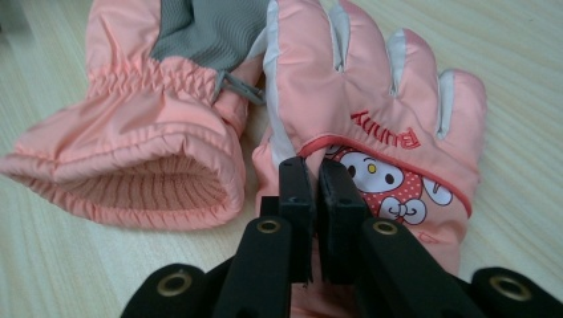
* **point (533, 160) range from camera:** 5.7 inches
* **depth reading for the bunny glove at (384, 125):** 4.3 inches
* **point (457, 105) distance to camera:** 4.7 inches
